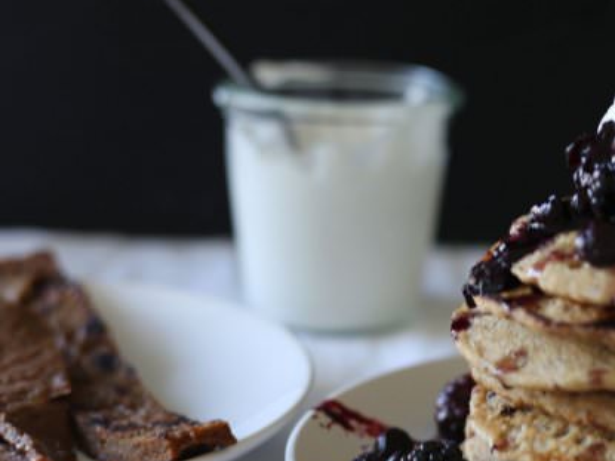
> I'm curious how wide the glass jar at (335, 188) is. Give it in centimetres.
7.5cm
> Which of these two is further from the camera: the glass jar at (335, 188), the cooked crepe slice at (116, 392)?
the glass jar
